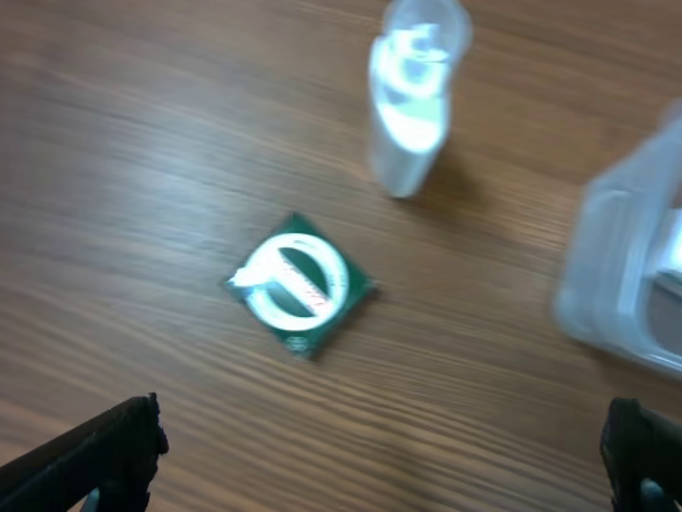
Figure out the distance from the fingertips to the green sachet @ [300, 285].
176 millimetres.
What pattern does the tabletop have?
Streaky brown wood grain
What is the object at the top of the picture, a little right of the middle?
It looks like a small clear plastic bottle or vial.
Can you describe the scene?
A wooden tabletop is seen from above, slightly out of focus, with a small green and white square item, a clear upright container and part of a translucent plastic bin at the right edge. The dark tips of a gripper show in the two lower corners.
